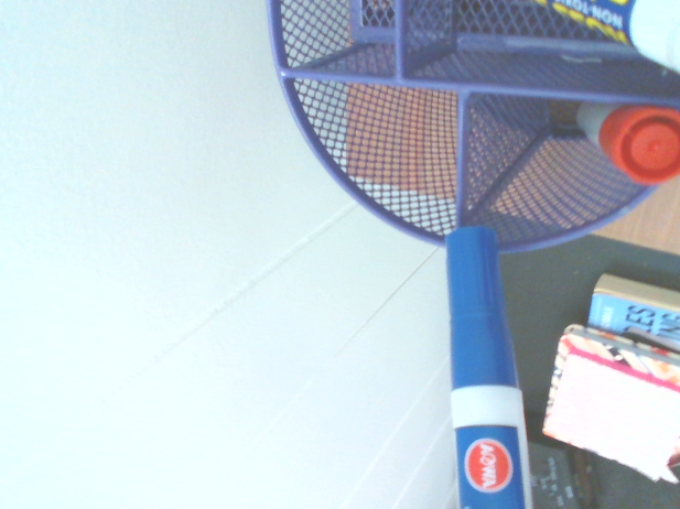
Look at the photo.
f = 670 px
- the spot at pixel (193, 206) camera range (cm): 27.2
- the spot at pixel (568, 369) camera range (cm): 62.2
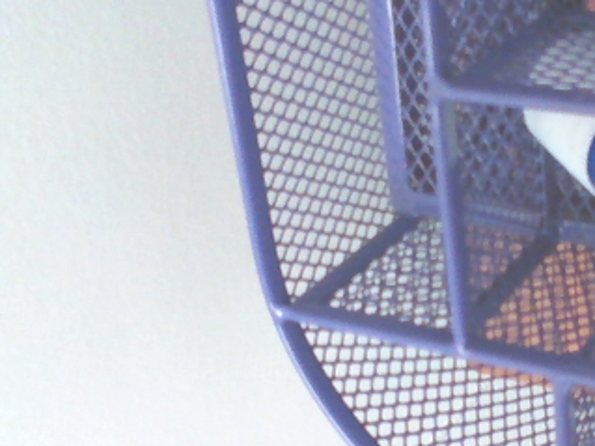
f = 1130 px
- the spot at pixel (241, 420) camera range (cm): 28.1
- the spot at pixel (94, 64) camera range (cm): 23.0
